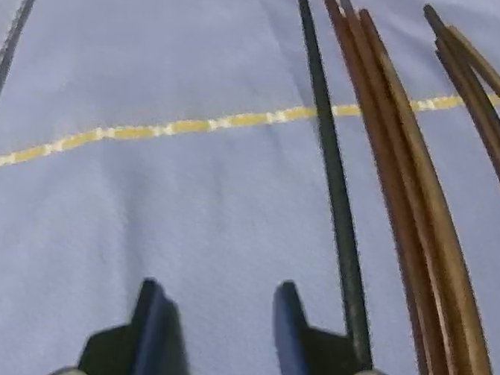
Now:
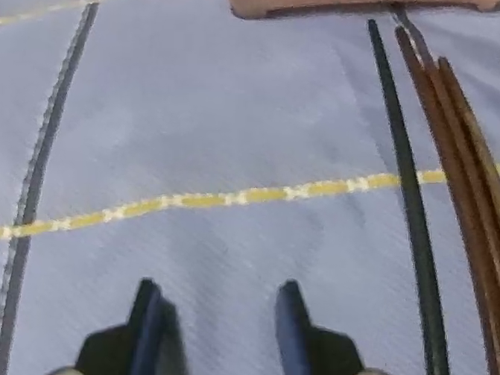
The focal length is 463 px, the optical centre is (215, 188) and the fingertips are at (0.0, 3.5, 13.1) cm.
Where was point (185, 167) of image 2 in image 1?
[120, 104]
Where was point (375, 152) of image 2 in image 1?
[294, 89]
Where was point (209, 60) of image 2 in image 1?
[146, 14]
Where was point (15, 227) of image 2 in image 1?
out of view
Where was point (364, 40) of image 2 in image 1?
out of view
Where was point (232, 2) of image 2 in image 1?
out of view
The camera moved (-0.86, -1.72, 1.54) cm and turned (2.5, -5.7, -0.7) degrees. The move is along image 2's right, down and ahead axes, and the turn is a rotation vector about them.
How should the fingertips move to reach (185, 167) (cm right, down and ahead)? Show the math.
Match in image 1: (120, 104)
Lens distortion: small
With the camera's turn undone = (120, 104) rotated by (-2.5, 5.7, 0.7) degrees = (169, 125)
Disparity in y = 125 − 167 = -42 px
Pixels from centre = 125 − 188 = -63 px
Depth = (focal length × move down − pixels from centre × move ahead) ÷ disparity = (463 × (-1.72) − (-63) × 1.54) ÷ (-42) = (-796.36 − (-97.02)) ÷ (-42) = -699.34 ÷ (-42) = 16.7 cm
Right of the camera = (x − centre x) × depth ÷ focal length = (185 − 215) × 16.7 ÷ 463 = -1.1 cm
Down from the camera = (y − centre y) × depth ÷ focal length = (167 − 188) × 16.7 ÷ 463 = -0.8 cm
From the fingertips = (right, down, depth) − fingertips = (-1.1, -0.8, 16.7) − (0.0, 3.5, 13.1) = (-1.1, -4.3, 3.6) cm
Would closing now pinch that exact spot? no
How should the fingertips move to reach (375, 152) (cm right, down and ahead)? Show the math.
Match in image 1: (294, 89)
Lens distortion: small
With the camera's turn undone = (294, 89) rotated by (-2.5, 5.7, 0.7) degrees = (343, 109)
Disparity in y = 109 − 152 = -43 px
Pixels from centre = 109 − 188 = -79 px
Depth = (focal length × move down − pixels from centre × move ahead) ÷ disparity = (463 × (-1.72) − (-79) × 1.54) ÷ (-43) = (-796.36 − (-121.66)) ÷ (-43) = -674.7 ÷ (-43) = 15.7 cm
Right of the camera ≈ 5.7 cm
Down from the camera ≈ -1.3 cm
From the fingertips = (right, down, depth) − fingertips = (5.7, -1.3, 15.7) − (0.0, 3.5, 13.1) = (5.7, -4.8, 2.6) cm
Would closing now pinch that exact spot? no
